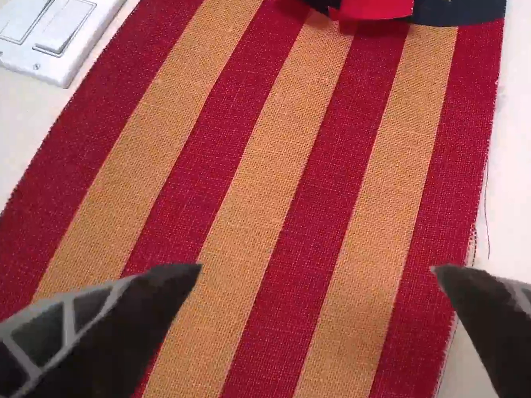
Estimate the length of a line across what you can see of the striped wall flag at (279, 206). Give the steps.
True span ≈ 33.1 cm
Edge pixels: (47, 136), (461, 262)
Apparent span = √((461 - 47)² + (262 - 136)²) = 433 px
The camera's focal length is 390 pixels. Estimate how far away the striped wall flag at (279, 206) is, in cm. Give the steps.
Distance = focal length × true span / apparent span = 390 × 33.1 / 433 = 29.8 cm
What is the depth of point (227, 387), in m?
0.25
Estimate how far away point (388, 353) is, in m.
0.27
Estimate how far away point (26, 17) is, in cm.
32.6
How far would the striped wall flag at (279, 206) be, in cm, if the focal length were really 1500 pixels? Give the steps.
Distance = focal length × true span / apparent span = 1500 × 33.1 / 433 = 114.7 cm
